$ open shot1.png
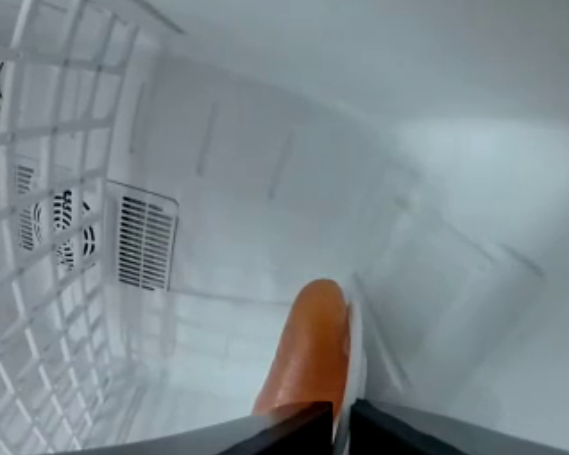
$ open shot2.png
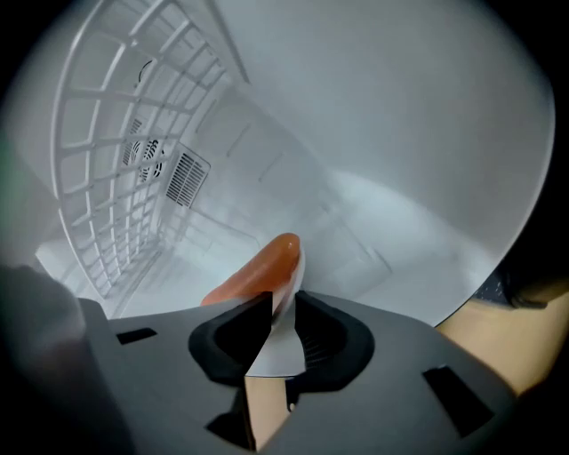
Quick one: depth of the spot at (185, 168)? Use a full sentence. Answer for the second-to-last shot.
The camera's distance to the spot at (185, 168) comes out to 8.7 inches.

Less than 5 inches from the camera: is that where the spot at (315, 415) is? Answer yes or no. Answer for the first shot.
yes

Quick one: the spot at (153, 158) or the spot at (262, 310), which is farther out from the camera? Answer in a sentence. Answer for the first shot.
Ranking the spot at (262, 310) and the spot at (153, 158) by depth, the farther comes out as the spot at (262, 310).

